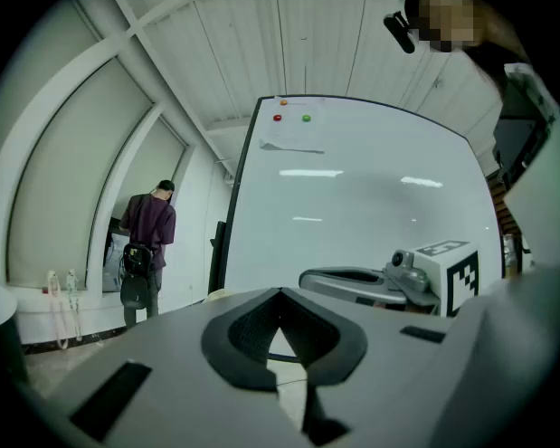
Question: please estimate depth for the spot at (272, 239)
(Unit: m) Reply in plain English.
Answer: Around 0.32 metres.

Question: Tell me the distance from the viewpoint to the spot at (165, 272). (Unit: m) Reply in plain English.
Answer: Estimated at 1.44 metres.

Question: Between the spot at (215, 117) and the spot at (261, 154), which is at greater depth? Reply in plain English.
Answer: I think the spot at (215, 117).

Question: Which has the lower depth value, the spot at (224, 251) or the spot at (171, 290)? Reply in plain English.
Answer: Going with the spot at (224, 251).

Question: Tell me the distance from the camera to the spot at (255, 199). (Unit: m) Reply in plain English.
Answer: Approximately 0.35 metres.

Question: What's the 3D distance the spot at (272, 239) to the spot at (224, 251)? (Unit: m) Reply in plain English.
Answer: Close to 0.12 metres.

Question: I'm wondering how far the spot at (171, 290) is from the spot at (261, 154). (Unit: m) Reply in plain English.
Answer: Approximately 2.19 metres.

